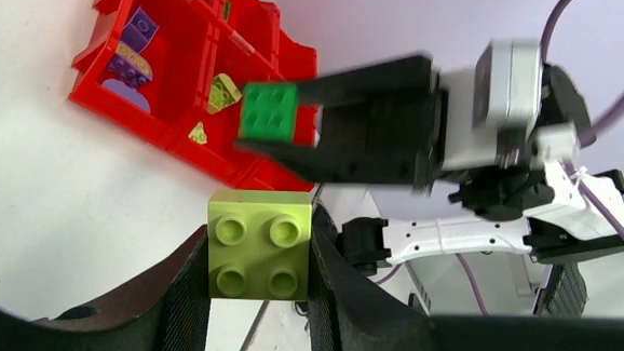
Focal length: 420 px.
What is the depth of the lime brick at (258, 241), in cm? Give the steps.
Real span ≈ 3.5 cm
Endpoints: (256, 299), (260, 190)
Span in pixels = sqrt((260 - 256)^2 + (299 - 190)^2) = 109 px
Depth = focal length * real span / span in pixels = 420 * 3.5 / 109 = 13.5 cm
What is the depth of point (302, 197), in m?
0.137
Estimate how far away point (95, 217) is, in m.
0.434
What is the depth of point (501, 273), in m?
1.025
